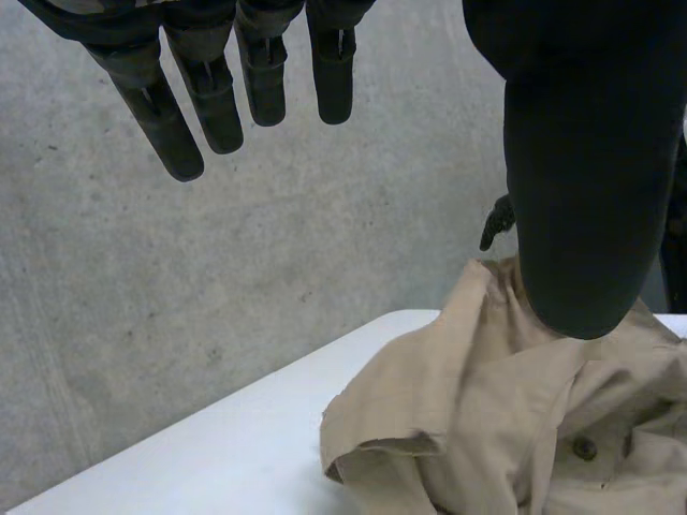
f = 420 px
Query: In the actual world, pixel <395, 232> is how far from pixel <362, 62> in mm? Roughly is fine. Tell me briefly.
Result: Looks like 402 millimetres.
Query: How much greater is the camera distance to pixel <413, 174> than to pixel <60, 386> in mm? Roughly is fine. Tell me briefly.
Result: 529 millimetres more distance.
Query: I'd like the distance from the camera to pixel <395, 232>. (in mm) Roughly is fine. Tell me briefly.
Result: It's 1015 millimetres away.
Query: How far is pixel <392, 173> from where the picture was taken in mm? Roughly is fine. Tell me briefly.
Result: Roughly 1020 millimetres.
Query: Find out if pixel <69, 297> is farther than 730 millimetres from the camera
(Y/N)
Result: N.
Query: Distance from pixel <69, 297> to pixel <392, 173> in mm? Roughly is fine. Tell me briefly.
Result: roughly 718 millimetres
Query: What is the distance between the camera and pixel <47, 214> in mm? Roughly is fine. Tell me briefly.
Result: It's roughly 551 millimetres from the lens.
